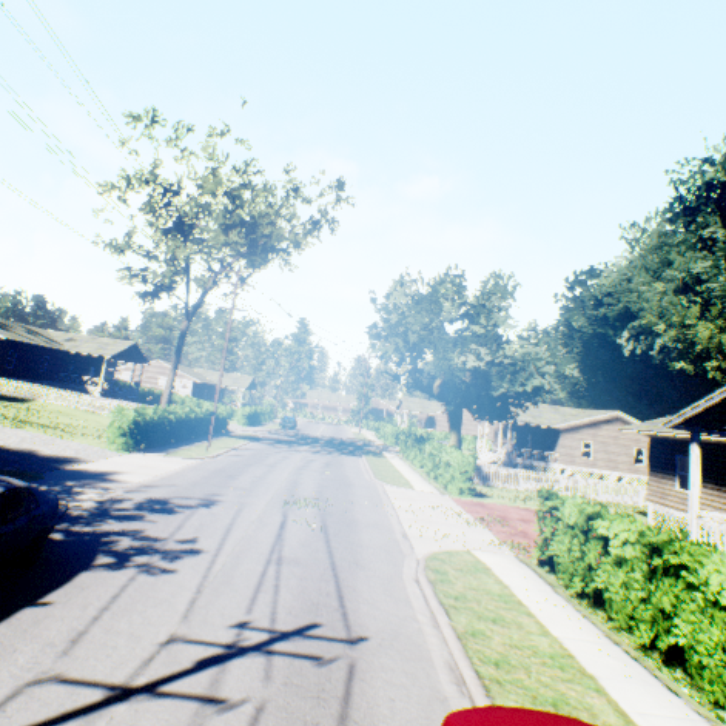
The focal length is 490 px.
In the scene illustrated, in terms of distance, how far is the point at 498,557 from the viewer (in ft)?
47.5

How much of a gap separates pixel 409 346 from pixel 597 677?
24.7 m

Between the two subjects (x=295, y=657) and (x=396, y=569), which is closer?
(x=295, y=657)

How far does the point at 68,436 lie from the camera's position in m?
25.3

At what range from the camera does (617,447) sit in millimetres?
48189

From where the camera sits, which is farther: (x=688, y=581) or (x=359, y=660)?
(x=688, y=581)

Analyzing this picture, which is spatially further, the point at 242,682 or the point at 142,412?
the point at 142,412

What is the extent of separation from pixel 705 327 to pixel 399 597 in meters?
49.0

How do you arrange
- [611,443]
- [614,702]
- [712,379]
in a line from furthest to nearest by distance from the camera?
[712,379], [611,443], [614,702]

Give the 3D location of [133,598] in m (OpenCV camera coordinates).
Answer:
(-3.92, 3.99, 8.64)

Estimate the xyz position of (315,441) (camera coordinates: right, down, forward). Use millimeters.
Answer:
(-4685, 7532, 48487)

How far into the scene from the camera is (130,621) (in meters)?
7.83

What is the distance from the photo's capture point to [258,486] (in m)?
20.7

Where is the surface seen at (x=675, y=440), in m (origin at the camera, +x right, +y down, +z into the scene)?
(14.54, 3.53, 23.61)

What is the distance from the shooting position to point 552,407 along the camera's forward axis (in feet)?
173

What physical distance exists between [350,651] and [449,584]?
13.4 feet

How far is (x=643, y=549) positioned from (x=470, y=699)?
192 inches

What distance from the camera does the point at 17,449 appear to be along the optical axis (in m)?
20.1

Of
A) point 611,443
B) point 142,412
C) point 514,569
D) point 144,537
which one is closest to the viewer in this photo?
point 144,537

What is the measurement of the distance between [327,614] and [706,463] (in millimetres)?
19592

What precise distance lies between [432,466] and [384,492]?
7876 mm

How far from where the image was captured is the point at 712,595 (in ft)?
26.3

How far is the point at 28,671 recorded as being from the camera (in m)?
6.24
